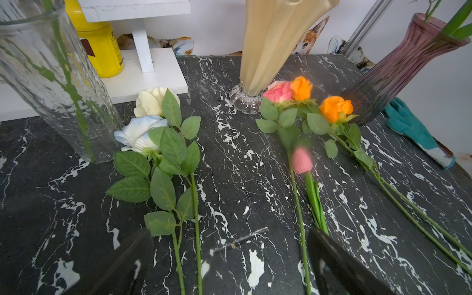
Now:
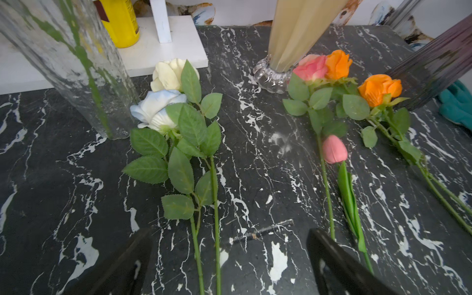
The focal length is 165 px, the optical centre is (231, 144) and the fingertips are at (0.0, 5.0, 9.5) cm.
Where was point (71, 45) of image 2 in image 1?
[63, 84]
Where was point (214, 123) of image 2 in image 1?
[194, 143]
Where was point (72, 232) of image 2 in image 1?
[51, 258]
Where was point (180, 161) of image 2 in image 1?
[162, 180]
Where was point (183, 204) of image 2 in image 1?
[165, 220]
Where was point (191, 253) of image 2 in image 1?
[173, 268]
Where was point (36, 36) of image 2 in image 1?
[33, 78]
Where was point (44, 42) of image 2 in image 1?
[39, 82]
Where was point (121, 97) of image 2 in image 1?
[105, 124]
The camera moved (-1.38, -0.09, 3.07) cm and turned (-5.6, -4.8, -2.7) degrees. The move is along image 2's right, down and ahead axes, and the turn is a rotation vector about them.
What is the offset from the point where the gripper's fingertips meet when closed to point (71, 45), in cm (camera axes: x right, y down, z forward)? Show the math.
Same point in image 1: (63, 84)
Lens distortion: small, but non-square pixels can throw off triangulation
Depth ≈ 14.2 cm
Right of the camera ≈ -13.7 cm
Down from the camera ≈ -8.0 cm
Offset = (right, down, depth) - fingertips = (-13.7, -8.0, 14.2) - (0.0, 5.0, 9.5) = (-13.7, -13.0, 4.7) cm
Would the fingertips close on that exact spot? no
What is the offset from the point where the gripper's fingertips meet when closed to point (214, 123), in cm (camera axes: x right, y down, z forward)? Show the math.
Same point in image 1: (194, 143)
Lens distortion: small
Corrected for the turn = (194, 143) rotated by (5.6, 4.8, 2.7) degrees = (209, 126)
Parallax in x = 209 - 214 = -5 px, too small to triangulate
Depth ≈ 25.9 cm
Right of the camera ≈ -2.6 cm
Down from the camera ≈ -3.0 cm
Offset = (right, down, depth) - fingertips = (-2.6, -3.0, 25.9) - (0.0, 5.0, 9.5) = (-2.6, -8.0, 16.4) cm
Would the fingertips close on that exact spot? no
